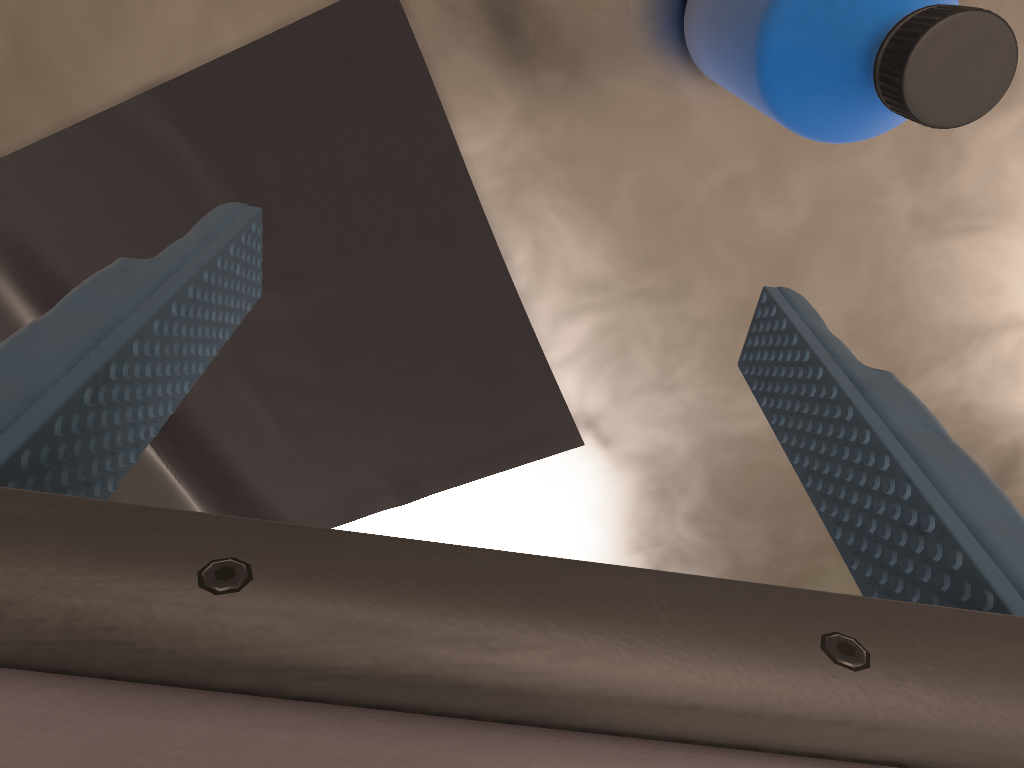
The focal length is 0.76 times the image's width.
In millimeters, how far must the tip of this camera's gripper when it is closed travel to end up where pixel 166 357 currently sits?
90

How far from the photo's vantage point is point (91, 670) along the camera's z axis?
0.203 feet

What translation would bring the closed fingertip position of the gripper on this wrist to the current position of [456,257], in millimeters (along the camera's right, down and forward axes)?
(-32, -50, 255)

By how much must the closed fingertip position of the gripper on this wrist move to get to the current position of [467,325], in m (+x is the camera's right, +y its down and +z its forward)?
(-0.027, -0.011, 0.276)

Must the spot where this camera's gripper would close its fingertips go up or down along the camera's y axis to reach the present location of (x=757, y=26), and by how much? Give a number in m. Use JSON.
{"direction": "up", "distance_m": 0.099}

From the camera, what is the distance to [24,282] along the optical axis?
0.467m

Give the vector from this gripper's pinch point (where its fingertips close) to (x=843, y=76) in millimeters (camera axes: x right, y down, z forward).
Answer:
(103, -71, 38)

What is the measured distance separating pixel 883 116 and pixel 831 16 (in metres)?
0.036

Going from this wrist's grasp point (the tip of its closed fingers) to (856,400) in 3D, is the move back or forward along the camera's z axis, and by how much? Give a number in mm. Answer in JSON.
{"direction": "back", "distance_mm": 55}

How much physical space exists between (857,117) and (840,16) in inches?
1.27

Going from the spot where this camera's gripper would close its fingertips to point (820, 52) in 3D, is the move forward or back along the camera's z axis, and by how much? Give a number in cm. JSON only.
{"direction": "forward", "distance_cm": 4.2}

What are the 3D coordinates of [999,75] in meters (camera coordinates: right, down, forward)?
(0.128, -0.081, 0.207)

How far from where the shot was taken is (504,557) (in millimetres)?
79

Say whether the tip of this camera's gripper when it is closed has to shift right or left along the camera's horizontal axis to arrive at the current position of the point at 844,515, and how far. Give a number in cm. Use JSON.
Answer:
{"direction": "right", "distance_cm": 6.2}

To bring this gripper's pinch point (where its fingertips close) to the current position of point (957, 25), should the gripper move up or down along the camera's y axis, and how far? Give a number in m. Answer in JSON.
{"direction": "up", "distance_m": 0.067}

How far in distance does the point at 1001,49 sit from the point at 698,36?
18.3 centimetres

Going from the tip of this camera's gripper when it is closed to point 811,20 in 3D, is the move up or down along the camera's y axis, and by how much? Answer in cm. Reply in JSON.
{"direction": "up", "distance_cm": 9.1}

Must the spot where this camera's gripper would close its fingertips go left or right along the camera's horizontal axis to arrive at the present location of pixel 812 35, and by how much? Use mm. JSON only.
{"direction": "right", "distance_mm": 96}

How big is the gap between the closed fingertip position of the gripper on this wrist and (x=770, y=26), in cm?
14.2

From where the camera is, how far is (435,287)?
1.546ft
